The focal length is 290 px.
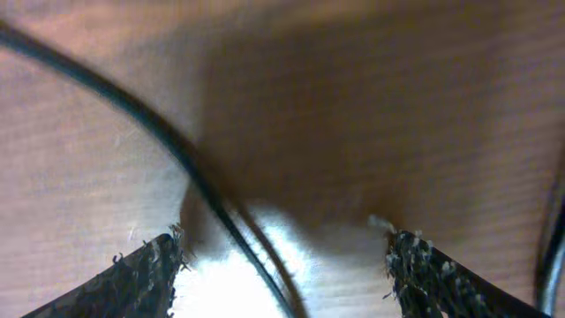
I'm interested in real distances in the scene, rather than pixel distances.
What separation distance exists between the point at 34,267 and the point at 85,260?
0.02m

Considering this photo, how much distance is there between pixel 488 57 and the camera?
0.268ft

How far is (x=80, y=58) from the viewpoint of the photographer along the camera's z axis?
0.09m

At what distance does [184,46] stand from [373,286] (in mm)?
104

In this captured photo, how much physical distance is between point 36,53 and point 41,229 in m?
0.07

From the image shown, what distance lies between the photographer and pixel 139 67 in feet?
0.30

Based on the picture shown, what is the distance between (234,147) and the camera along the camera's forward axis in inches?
3.72

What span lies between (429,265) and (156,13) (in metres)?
0.10

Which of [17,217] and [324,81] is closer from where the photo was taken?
[324,81]

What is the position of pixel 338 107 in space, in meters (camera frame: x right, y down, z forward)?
(0.018, -0.016, 0.089)

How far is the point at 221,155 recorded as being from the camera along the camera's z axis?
96 mm

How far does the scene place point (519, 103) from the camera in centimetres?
8.4

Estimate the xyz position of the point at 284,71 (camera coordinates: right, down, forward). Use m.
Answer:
(0.002, -0.026, 0.088)

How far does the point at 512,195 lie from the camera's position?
90 millimetres

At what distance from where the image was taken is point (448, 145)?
88 millimetres

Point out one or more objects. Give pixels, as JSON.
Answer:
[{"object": "glossy black strand", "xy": [212, 208]}]
